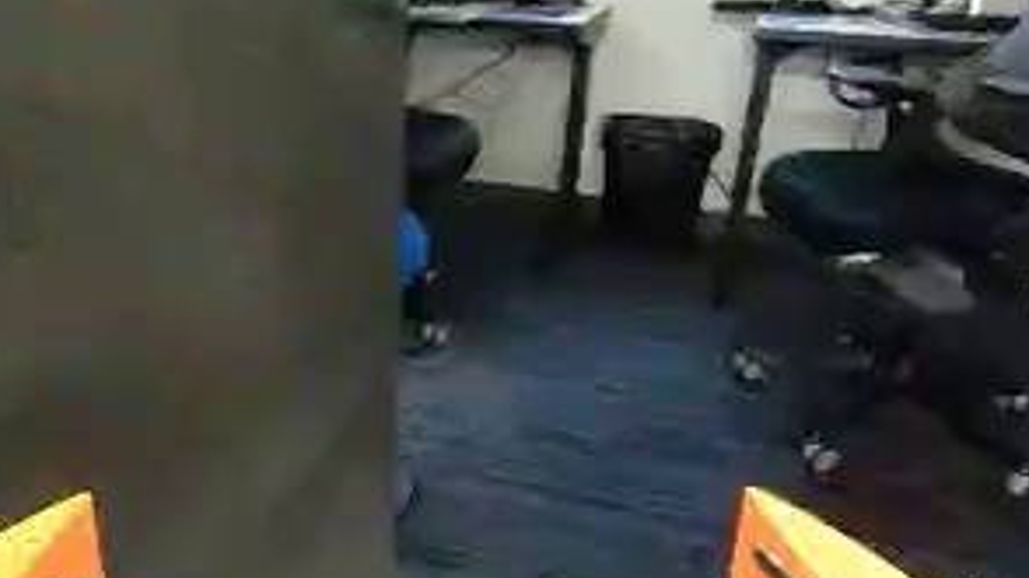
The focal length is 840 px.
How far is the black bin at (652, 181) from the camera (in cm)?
271.7
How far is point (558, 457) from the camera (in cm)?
174.5
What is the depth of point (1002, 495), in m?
1.635
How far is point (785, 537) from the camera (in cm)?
16.0
